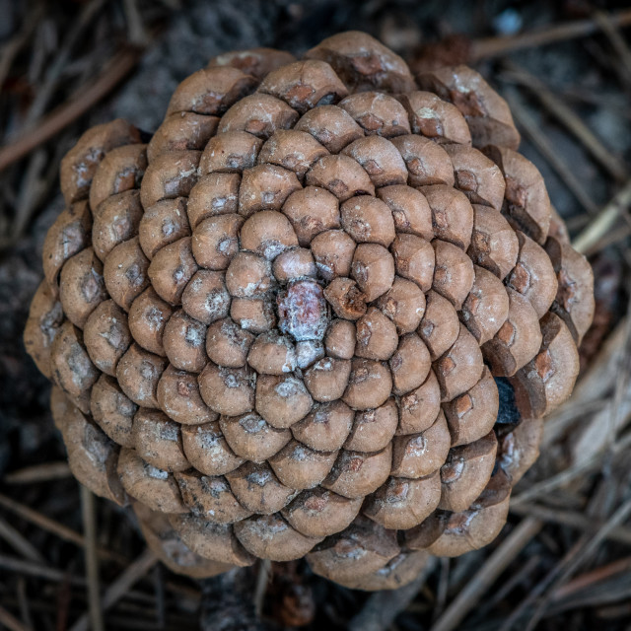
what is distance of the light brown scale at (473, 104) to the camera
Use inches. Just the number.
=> 6.9
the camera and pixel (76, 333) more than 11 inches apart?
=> no
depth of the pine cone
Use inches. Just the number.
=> 6.0
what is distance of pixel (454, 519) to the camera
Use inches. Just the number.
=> 6.6
